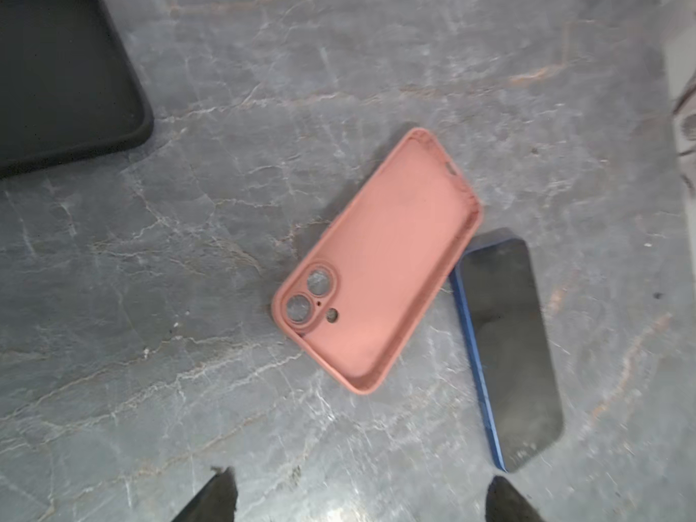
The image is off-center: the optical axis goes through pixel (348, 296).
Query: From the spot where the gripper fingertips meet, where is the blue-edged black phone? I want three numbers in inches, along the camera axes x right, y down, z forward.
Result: (4.1, -0.5, 5.7)
